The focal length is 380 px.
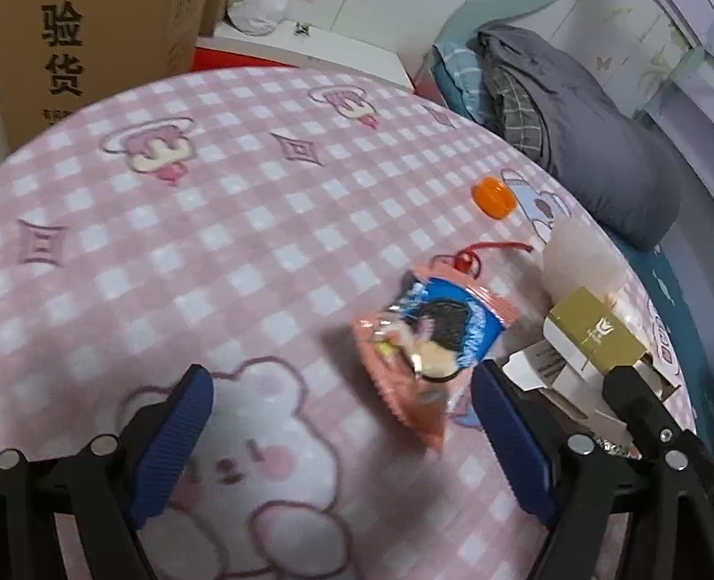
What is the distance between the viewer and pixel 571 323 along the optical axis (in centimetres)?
15.2

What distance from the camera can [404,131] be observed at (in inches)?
9.97

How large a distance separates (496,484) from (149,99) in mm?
268

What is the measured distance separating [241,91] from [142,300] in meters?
0.156

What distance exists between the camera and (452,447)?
0.141 metres

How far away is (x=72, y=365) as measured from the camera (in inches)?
3.86

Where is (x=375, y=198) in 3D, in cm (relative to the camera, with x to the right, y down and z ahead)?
(1.0, -5.0, 20.0)

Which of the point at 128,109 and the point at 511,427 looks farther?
the point at 128,109

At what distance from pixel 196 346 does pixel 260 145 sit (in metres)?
0.118

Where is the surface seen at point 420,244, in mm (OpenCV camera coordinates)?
(34, -24, 196)

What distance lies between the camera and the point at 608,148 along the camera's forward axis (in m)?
0.838

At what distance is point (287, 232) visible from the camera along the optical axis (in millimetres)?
164

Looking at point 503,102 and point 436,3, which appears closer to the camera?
point 503,102

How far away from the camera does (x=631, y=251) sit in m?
1.068

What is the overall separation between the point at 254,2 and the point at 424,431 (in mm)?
1144

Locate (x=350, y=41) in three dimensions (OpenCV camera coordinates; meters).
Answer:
(-0.015, -0.871, 1.110)

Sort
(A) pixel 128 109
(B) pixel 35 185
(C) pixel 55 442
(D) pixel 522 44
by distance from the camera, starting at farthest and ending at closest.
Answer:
(D) pixel 522 44, (A) pixel 128 109, (B) pixel 35 185, (C) pixel 55 442

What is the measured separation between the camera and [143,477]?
0.063 meters

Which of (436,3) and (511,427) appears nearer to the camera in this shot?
(511,427)

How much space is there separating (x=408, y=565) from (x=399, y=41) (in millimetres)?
1464

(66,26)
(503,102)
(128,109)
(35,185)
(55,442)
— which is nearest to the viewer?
(55,442)

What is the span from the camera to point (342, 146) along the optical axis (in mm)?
214

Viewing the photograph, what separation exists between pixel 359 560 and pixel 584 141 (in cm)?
105.4
